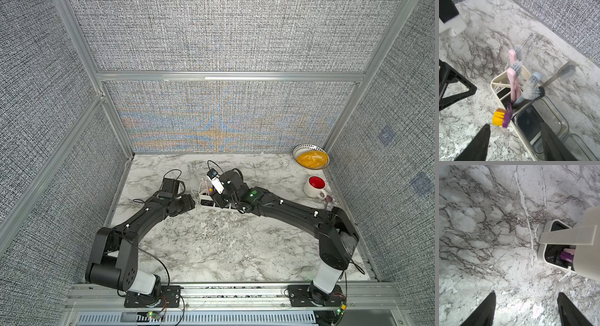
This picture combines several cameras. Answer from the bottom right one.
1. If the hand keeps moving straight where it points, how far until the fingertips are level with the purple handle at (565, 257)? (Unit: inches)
3.0 in
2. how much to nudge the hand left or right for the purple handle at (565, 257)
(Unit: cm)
7.3 cm right
